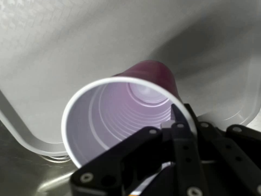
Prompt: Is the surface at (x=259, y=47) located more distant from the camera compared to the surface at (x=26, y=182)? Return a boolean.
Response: False

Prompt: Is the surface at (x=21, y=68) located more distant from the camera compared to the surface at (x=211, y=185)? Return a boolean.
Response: True

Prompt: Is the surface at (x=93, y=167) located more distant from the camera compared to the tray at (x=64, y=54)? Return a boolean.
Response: False

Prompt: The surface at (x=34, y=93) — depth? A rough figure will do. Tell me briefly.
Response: Close to 0.32 m.

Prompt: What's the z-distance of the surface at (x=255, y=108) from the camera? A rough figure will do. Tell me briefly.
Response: It's about 0.30 m away.

